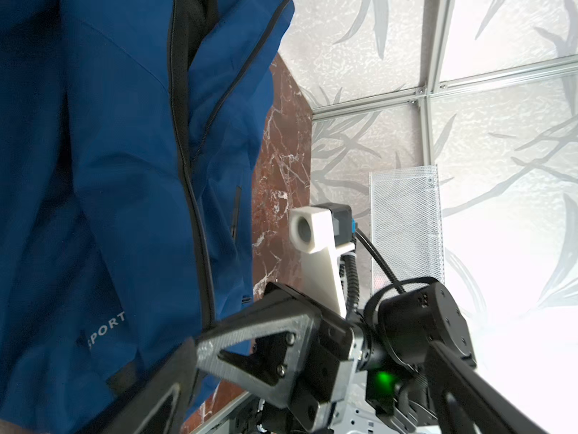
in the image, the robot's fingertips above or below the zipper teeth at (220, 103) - below
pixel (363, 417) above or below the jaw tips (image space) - below
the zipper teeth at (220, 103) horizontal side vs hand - left
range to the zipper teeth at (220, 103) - 28.3 centimeters
